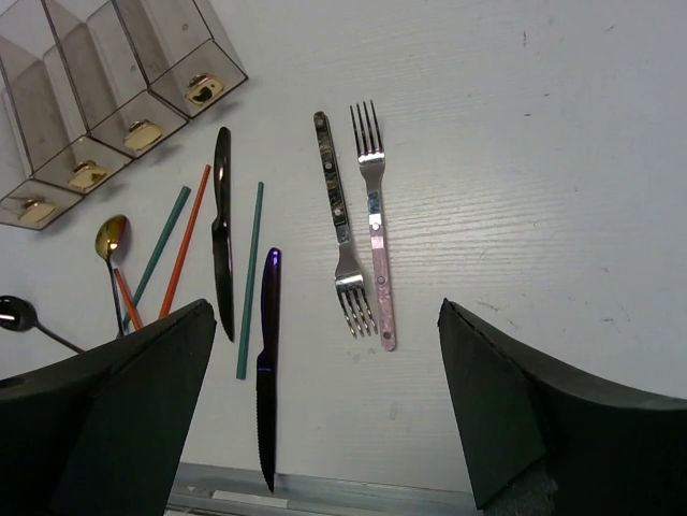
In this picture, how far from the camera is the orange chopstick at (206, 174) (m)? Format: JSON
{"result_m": 0.433}
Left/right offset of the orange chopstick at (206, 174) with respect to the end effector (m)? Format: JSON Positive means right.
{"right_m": -0.137}
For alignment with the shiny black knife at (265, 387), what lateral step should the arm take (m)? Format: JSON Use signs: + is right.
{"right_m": -0.064}
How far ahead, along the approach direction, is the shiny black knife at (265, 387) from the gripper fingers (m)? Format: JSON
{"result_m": 0.071}
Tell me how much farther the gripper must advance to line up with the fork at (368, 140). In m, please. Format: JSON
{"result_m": 0.247}
